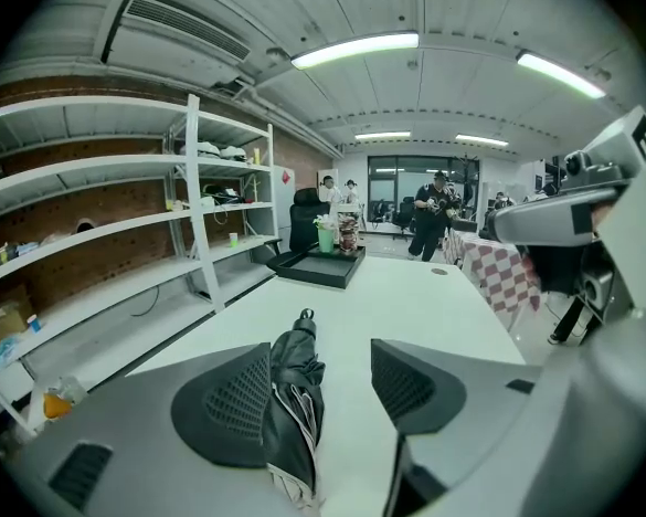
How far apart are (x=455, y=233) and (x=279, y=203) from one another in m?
1.997

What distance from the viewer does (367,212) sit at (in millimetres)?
5106

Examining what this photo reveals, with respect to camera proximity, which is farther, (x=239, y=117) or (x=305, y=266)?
(x=239, y=117)

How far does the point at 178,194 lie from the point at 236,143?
0.979 m

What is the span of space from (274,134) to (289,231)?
6.330ft

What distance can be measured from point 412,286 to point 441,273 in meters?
0.167

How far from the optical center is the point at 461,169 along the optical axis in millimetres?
3767

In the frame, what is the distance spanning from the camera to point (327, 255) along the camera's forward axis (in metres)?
0.654

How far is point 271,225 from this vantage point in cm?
206.8

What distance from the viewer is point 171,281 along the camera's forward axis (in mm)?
1381

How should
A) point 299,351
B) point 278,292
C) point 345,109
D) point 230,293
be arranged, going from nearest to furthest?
point 299,351
point 278,292
point 230,293
point 345,109

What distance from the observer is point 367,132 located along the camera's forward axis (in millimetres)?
3617

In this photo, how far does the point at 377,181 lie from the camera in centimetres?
478.4

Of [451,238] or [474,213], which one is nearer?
[451,238]

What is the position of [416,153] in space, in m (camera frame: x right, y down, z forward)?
(2.726, -3.079, 4.033)

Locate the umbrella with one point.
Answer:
(295, 400)

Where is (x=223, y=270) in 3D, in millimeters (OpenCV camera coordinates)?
(-1306, 150, 2002)

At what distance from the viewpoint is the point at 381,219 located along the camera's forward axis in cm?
502.1
